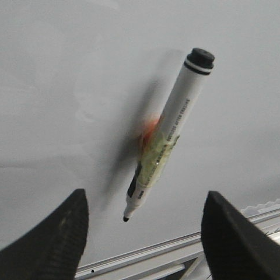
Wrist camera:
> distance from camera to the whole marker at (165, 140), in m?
About 0.170 meters.
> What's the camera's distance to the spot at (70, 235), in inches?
About 3.5 inches.
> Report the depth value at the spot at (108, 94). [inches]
About 6.0 inches.
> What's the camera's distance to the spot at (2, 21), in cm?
About 10.7 centimeters.
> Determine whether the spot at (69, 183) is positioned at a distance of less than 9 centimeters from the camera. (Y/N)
N.
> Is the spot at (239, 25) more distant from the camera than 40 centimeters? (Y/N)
N.
